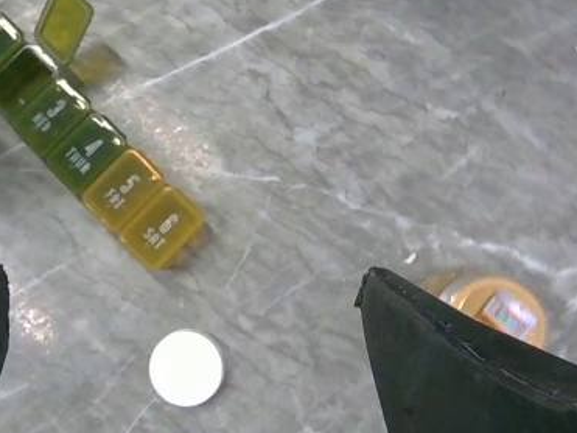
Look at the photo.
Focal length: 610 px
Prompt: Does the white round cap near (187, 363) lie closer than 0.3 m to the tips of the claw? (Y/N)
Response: Y

